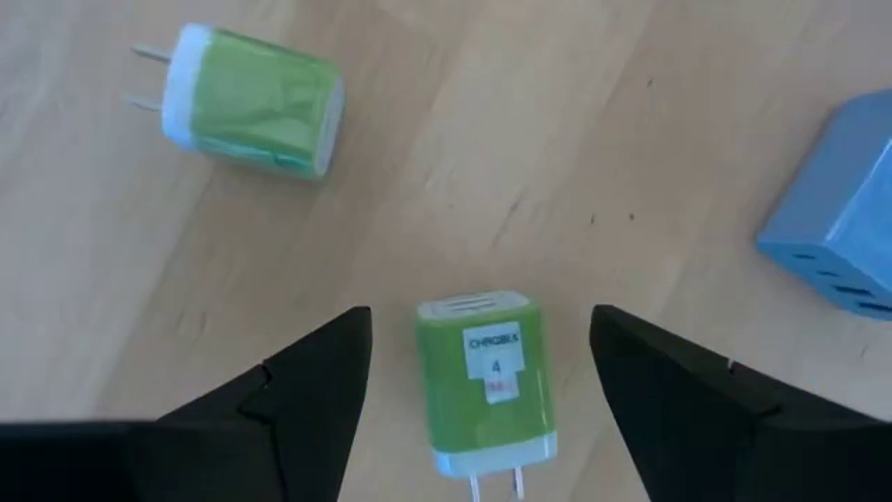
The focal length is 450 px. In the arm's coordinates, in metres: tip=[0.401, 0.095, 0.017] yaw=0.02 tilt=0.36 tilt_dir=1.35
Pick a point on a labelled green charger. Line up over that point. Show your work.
Labelled green charger: at (485, 384)
Going straight down, the gripper lands at: (487, 324)
Offset right in the picture ≈ 0.000 m
Offset up in the picture ≈ -0.014 m
Picture right, in the arm's axes = (cos(yaw), sin(yaw)) = (cos(0.02), sin(0.02)) = (1.000, 0.020)
Picture up, in the arm's axes = (-sin(yaw), cos(yaw)) = (-0.020, 1.000)
Move = offset right × picture right + offset up × picture up = 0.000 × (1.000, 0.020) + (-0.014) × (-0.020, 1.000) = (0.000, -0.014) m
New position = tip + move = (0.401, 0.095) + (0.000, -0.014) = (0.401, 0.081) m
Distance to move = √(0.000² + (-0.014)²) = 0.014 m
Lined up before the move (within 0.02 m)? 0.014 < 0.02, so yes
